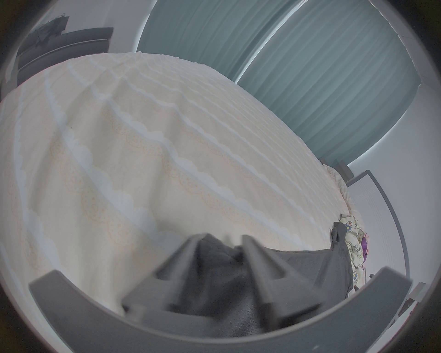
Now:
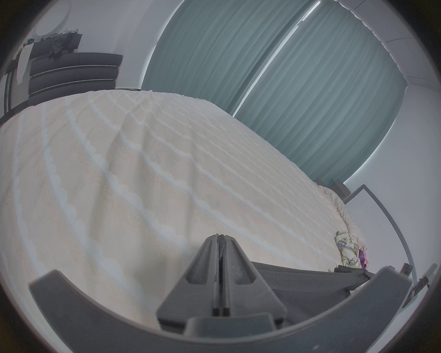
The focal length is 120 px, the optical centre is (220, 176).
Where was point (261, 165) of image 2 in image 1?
[266, 131]
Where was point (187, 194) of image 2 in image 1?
[162, 148]
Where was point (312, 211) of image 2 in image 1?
[319, 188]
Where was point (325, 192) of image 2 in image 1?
[329, 171]
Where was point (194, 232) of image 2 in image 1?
[166, 203]
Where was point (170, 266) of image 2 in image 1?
[122, 256]
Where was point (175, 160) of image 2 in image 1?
[153, 110]
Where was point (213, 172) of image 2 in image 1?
[205, 127]
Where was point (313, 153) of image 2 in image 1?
[320, 130]
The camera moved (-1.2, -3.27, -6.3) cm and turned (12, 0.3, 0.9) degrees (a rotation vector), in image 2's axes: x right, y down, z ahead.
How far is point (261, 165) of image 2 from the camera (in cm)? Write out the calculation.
In image 1: (266, 131)
Lens distortion: small
Corrected for the turn = (266, 131) rotated by (-12, -0.3, -0.9) degrees = (262, 157)
Shift in y = 157 − 165 = -8 px, too small to triangulate
Estimated depth ≈ 48.1 cm
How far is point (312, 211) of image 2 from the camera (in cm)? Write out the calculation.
In image 1: (319, 188)
Lens distortion: too large to triangulate
Estimated depth ≈ 46.5 cm
